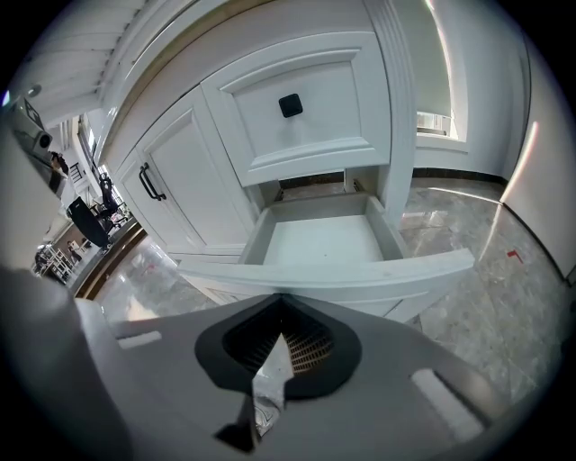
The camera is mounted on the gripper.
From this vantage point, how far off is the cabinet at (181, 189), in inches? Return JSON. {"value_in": 12.4}
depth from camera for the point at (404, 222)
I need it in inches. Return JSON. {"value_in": 24.6}
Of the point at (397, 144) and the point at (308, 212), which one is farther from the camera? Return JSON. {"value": "point at (308, 212)"}
